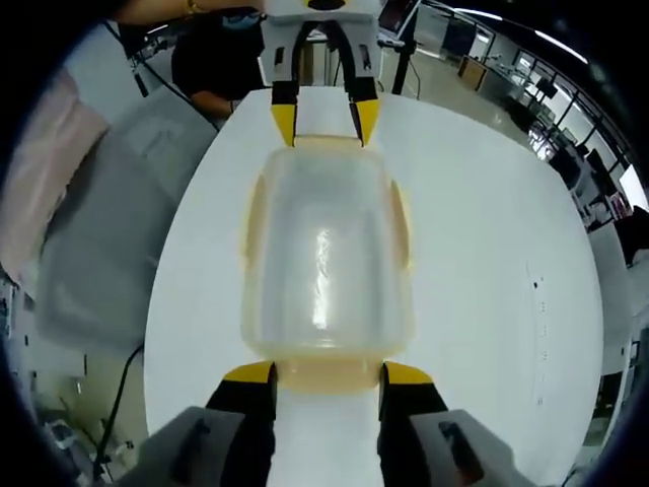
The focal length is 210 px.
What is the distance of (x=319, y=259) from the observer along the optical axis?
214mm

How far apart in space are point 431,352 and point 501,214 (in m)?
0.275

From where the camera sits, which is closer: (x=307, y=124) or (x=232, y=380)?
(x=232, y=380)

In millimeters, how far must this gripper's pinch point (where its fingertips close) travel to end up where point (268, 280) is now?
108

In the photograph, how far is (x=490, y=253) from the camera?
246 mm

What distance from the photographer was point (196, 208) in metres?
0.259

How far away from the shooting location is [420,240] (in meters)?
0.247

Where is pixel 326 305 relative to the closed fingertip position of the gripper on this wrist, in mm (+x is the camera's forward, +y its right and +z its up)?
(68, -12, 12)

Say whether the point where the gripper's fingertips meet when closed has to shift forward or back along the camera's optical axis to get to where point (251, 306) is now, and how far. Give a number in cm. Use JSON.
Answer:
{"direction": "forward", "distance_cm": 6.9}

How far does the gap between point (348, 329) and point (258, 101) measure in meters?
0.507

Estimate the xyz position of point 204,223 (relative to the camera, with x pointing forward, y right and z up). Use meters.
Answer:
(0.250, -0.163, 0.048)

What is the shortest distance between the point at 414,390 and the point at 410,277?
0.545ft

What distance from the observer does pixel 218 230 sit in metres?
0.245

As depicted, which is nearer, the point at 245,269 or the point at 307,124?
the point at 245,269

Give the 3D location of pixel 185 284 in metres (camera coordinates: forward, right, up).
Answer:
(0.218, -0.172, -0.030)

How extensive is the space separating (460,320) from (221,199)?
0.347 metres

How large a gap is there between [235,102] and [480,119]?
2968mm

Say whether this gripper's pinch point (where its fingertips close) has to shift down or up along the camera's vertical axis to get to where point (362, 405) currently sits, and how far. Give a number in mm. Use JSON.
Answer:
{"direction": "down", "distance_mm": 92}

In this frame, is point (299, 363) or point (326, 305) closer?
point (299, 363)

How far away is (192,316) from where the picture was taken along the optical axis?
0.672 feet

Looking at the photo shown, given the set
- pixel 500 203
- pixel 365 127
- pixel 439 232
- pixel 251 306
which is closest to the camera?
pixel 365 127

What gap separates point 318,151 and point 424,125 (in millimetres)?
323

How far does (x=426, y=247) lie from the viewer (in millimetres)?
244

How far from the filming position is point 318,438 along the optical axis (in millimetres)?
162

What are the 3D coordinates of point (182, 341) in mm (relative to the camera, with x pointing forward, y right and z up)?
(193, -167, -95)

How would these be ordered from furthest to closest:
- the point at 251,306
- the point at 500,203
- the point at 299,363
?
1. the point at 500,203
2. the point at 251,306
3. the point at 299,363

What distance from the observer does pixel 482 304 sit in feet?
0.714
